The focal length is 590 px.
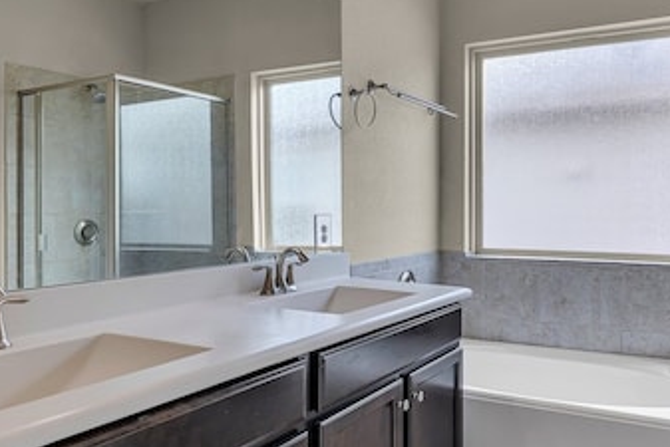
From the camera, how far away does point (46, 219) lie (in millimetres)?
1442

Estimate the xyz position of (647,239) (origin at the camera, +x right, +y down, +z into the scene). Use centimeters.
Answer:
(144, 7, 253)

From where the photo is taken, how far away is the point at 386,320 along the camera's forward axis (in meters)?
1.52

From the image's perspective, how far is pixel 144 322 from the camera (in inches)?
58.9

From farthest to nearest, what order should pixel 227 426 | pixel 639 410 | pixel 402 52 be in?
pixel 402 52, pixel 639 410, pixel 227 426

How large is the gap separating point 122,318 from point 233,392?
56cm

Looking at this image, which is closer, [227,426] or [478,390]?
[227,426]

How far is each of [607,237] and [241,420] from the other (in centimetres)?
213

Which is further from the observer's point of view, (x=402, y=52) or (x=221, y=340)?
(x=402, y=52)

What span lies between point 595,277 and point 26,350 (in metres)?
2.28

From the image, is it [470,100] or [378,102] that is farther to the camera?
[470,100]

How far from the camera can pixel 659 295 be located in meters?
2.45

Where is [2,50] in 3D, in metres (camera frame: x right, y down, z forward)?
(-0.70, -0.37, 1.38)

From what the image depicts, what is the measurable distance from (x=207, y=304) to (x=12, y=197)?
1.89 feet

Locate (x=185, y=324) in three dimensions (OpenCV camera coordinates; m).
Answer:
(-0.34, 0.24, 1.46)

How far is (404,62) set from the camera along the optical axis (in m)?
2.72

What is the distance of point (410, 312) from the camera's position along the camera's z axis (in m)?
1.64

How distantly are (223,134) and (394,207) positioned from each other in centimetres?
101

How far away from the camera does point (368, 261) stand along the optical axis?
2476mm

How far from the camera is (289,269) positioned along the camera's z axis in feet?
6.52

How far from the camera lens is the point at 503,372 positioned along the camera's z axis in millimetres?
2653

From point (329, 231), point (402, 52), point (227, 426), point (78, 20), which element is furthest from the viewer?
point (402, 52)

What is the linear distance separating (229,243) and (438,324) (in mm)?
700
